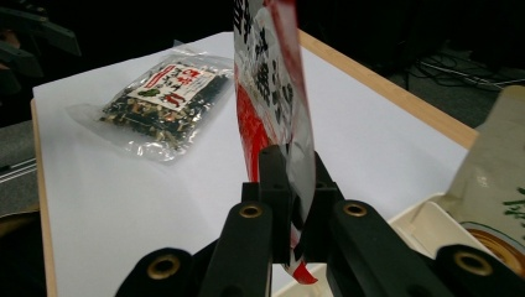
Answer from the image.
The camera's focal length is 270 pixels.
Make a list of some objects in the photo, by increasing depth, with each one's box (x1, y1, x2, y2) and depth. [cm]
1. clear plastic food packet: [436, 85, 525, 278]; 23.0 cm
2. white plastic tray: [272, 194, 493, 297]; 26.6 cm
3. clear plastic food packet: [67, 46, 234, 161]; 39.9 cm

